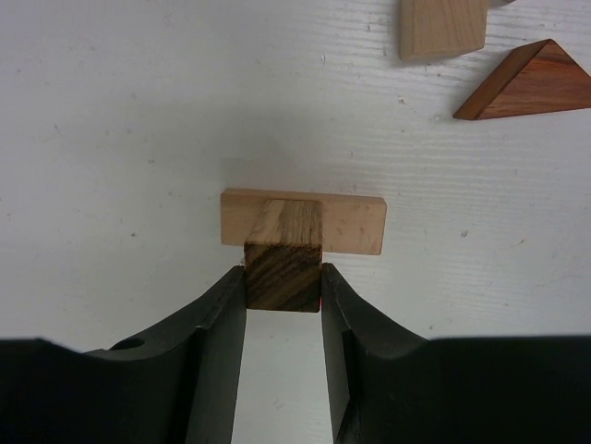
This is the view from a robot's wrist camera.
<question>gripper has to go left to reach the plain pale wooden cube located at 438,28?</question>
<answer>No.</answer>
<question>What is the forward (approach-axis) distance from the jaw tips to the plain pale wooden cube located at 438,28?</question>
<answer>Something like 6.9 cm.</answer>
